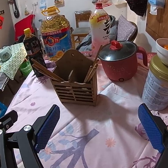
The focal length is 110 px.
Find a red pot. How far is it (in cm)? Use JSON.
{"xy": [120, 61], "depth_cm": 39.1}
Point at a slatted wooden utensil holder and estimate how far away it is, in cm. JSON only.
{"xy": [76, 84], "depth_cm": 33.3}
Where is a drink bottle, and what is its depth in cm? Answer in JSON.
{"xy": [99, 27], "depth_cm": 47.9}
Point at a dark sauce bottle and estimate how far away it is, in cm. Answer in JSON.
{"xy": [33, 54], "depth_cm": 46.7}
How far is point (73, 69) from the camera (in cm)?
36.6
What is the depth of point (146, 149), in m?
0.258
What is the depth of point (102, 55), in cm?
44.4
